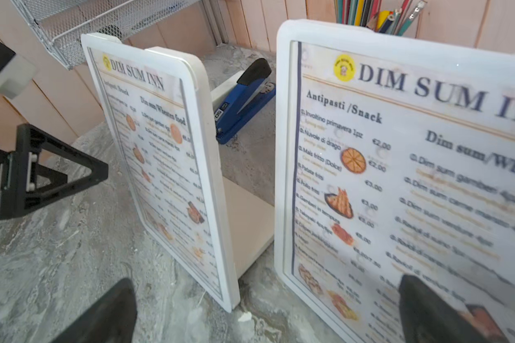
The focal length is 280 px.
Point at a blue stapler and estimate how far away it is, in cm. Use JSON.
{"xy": [246, 92], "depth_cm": 45.0}
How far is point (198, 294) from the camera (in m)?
0.280
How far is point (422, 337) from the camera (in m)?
0.083
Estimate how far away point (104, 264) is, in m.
0.332
